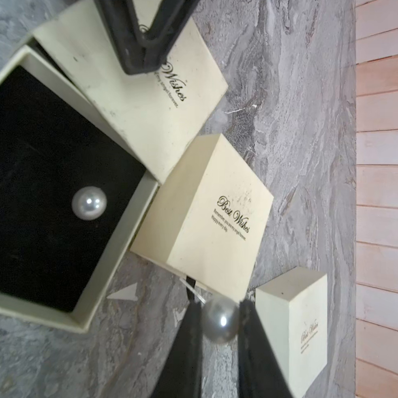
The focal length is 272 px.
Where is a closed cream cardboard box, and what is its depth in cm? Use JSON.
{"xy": [206, 214], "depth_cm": 16.0}
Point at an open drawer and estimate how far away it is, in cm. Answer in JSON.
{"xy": [119, 243], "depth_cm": 13.1}
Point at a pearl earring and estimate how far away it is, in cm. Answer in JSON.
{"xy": [220, 325], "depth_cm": 8.9}
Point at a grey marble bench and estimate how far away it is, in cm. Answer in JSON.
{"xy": [291, 50], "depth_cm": 32.6}
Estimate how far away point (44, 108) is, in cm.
11.3
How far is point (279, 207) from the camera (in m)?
0.298
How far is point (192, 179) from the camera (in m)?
0.162
